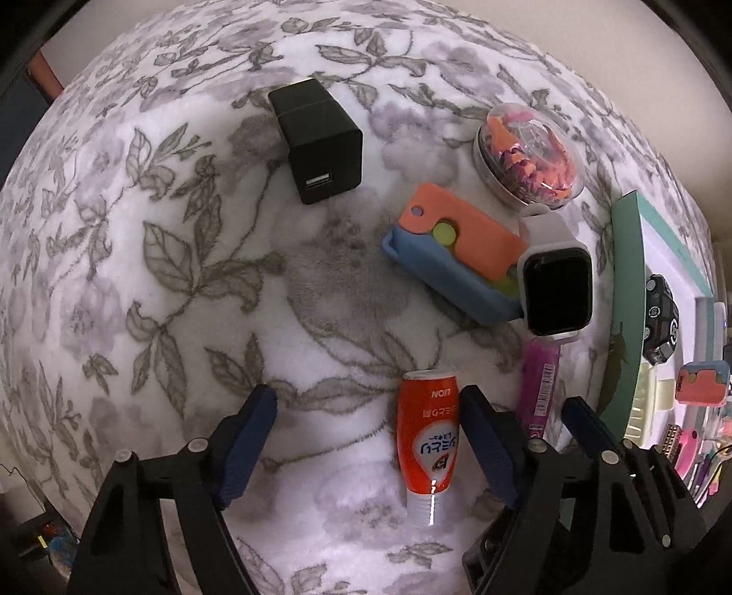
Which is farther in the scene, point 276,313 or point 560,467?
point 276,313

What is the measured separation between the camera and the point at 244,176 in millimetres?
128

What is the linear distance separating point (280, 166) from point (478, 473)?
0.626 feet

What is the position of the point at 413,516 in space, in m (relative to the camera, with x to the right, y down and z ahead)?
(0.023, 0.095, 0.107)

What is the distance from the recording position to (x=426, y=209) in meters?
0.111

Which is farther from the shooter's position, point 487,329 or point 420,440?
point 487,329

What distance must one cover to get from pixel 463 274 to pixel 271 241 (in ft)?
0.291

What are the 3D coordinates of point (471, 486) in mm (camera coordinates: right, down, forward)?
(55, 89, 119)

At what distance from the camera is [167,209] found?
12.3 cm

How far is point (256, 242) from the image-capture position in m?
0.125

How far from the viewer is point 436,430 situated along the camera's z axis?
103 millimetres

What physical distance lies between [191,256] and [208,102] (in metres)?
0.122

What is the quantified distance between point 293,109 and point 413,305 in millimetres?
104

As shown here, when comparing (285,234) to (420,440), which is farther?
(285,234)

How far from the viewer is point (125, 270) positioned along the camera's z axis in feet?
0.385

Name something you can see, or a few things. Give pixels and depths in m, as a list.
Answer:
- red tube (427, 439): 0.102 m
- black charger cube (320, 142): 0.091 m
- orange-and-blue case (452, 256): 0.112 m

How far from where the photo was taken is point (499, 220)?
0.446ft

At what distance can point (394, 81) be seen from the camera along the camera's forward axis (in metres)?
0.143
